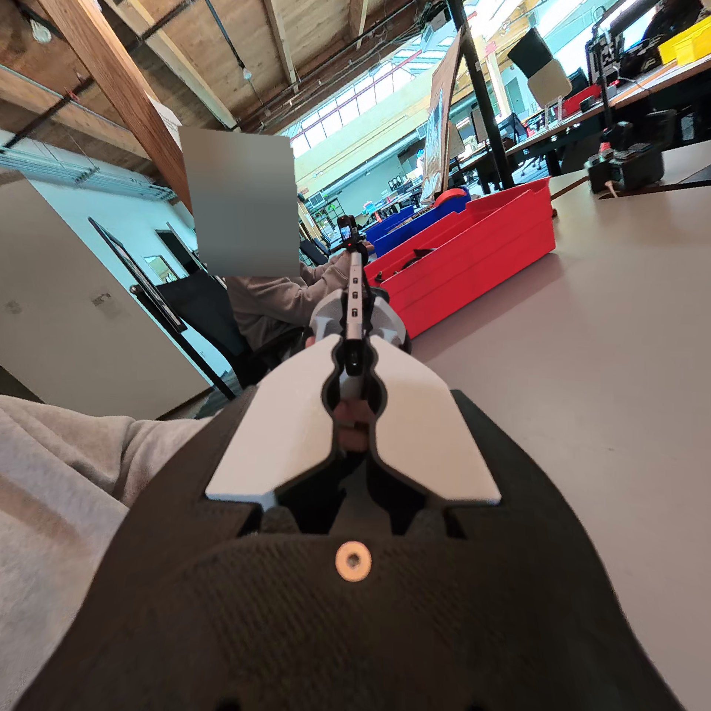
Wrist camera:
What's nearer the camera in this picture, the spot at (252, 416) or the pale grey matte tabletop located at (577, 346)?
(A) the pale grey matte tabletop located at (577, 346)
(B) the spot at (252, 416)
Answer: (B) the spot at (252, 416)
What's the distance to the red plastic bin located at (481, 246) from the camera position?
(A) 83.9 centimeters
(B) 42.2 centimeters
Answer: (B) 42.2 centimeters
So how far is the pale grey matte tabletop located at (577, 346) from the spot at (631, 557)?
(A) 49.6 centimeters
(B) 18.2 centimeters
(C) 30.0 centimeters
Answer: (B) 18.2 centimeters
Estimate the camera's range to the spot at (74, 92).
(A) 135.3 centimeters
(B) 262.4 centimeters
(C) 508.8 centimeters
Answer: (B) 262.4 centimeters
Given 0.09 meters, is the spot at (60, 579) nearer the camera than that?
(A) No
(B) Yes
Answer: (A) No
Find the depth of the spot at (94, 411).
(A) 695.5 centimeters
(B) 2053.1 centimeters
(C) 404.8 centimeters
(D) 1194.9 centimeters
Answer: (C) 404.8 centimeters
